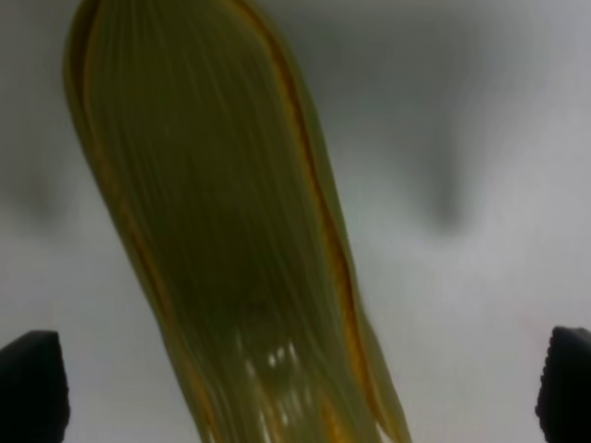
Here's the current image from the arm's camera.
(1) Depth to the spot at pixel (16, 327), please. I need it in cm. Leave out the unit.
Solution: 15.4
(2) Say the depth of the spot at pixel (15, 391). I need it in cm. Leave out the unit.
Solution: 9.9
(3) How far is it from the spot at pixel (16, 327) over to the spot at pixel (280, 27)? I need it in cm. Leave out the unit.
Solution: 10.2
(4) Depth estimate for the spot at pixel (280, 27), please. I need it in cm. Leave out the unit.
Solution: 13.2
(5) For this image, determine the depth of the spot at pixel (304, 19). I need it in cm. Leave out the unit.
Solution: 13.2
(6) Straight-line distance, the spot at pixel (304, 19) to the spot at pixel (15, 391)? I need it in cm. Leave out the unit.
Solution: 9.4
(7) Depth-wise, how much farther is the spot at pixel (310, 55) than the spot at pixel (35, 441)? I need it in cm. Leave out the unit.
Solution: 2.8
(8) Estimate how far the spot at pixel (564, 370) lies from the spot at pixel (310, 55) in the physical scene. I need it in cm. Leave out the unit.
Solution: 8.5
